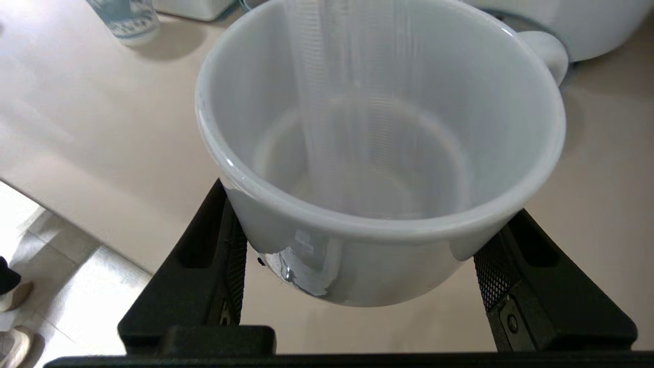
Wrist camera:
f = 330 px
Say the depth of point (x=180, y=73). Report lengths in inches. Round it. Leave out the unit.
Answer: 15
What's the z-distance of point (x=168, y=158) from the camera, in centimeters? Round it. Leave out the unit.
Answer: 30
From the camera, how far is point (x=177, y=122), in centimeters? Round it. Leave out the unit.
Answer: 33
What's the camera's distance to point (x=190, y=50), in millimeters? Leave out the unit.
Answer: 398
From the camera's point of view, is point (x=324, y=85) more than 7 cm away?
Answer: Yep
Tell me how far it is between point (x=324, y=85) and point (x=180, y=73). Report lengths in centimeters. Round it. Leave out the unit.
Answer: 32
